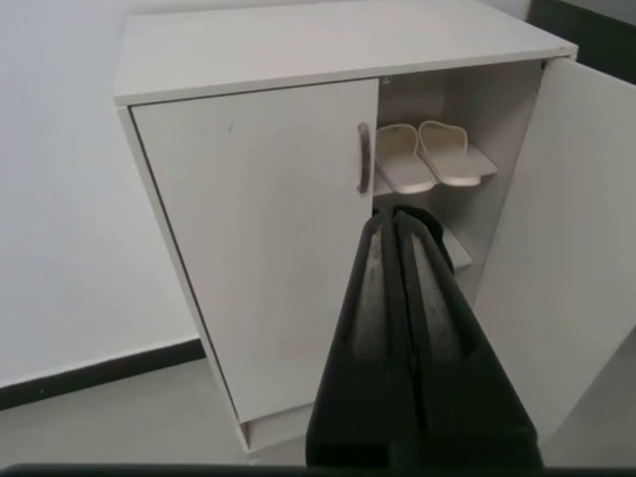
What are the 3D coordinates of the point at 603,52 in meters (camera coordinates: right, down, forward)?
(0.441, -0.289, 0.635)

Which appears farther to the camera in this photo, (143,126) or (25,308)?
(25,308)

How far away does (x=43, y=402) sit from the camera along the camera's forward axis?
106.8cm

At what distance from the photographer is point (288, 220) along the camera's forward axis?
1.818 ft

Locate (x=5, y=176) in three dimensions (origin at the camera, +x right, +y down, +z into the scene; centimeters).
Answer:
(-49.5, -9.8, 74.0)

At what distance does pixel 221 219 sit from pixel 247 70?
169mm

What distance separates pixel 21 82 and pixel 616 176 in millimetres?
818

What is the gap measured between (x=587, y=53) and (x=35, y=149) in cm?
89.1

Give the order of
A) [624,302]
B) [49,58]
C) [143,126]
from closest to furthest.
[143,126] → [624,302] → [49,58]

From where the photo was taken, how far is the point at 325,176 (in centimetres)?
52.7

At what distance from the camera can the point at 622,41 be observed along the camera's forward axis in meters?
0.602

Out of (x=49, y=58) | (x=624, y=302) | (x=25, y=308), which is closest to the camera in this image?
(x=624, y=302)

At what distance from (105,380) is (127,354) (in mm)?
96

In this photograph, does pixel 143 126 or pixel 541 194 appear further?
pixel 541 194

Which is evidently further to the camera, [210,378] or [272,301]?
[210,378]

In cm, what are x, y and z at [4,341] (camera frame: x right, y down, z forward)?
(-64.1, 21.2, 95.0)

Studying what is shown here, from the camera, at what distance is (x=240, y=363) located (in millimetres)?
716

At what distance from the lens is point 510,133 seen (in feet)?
2.133

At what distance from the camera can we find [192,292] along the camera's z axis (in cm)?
57.9

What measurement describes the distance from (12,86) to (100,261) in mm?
341

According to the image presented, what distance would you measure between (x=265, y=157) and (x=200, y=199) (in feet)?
0.283

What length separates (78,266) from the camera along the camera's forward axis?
87.9 cm

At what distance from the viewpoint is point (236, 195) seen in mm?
508
